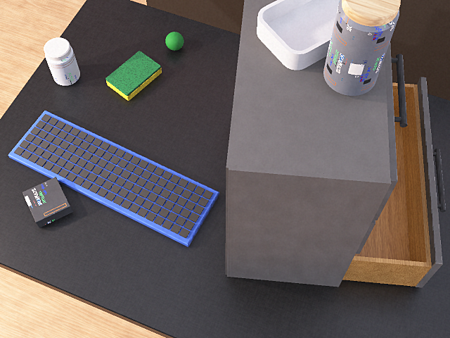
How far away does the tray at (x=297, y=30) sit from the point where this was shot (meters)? 0.90 metres
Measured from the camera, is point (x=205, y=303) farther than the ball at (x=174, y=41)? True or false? False
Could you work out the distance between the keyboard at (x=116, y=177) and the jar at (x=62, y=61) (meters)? 0.29 metres
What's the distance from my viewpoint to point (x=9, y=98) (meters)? 2.33 metres
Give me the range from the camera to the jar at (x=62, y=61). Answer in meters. 1.29 metres
